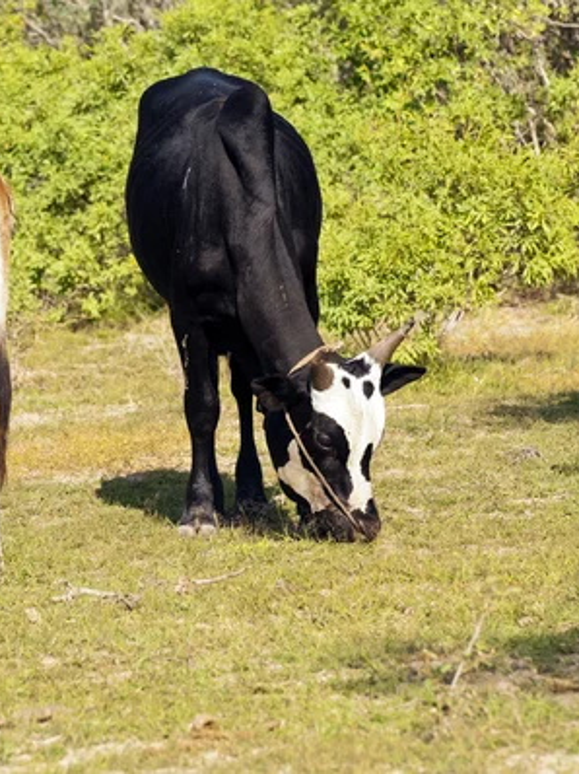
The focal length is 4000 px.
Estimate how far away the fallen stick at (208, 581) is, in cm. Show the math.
Endpoints: (174, 591), (245, 568)
Real size ~ 33.1 cm
Size in the image = sqrt((245 - 174)**2 + (591 - 568)**2) = 75 px
Depth = focal length * real size / size in the image = 4000 * 33.1 / 75 = 1765.3 cm
